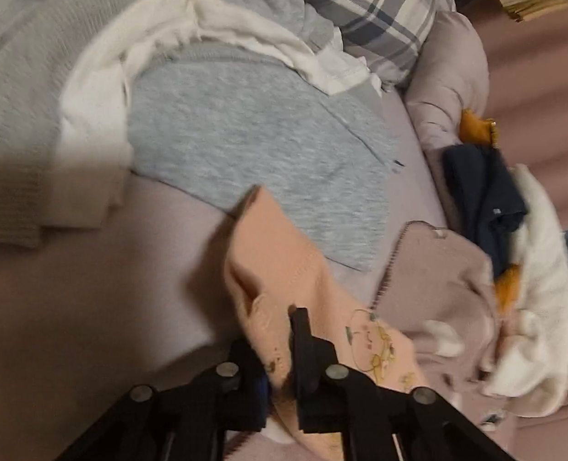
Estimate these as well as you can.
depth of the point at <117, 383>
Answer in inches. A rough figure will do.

~3 in

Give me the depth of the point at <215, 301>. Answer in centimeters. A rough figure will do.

~11 cm

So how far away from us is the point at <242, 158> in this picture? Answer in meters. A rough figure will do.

~0.14 m

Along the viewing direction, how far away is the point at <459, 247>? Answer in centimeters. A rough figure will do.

~36 cm

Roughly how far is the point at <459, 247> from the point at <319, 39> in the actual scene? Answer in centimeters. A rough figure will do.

~34 cm

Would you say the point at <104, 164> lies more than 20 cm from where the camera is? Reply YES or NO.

NO

